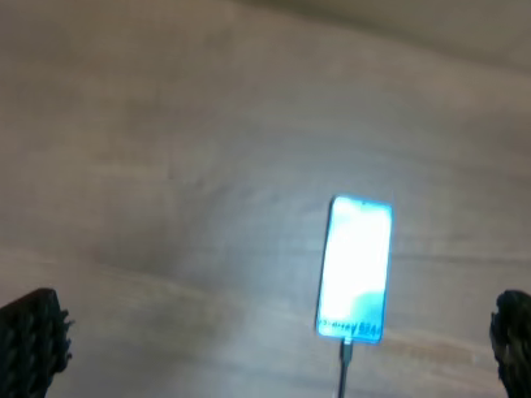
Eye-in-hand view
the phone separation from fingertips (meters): 0.423
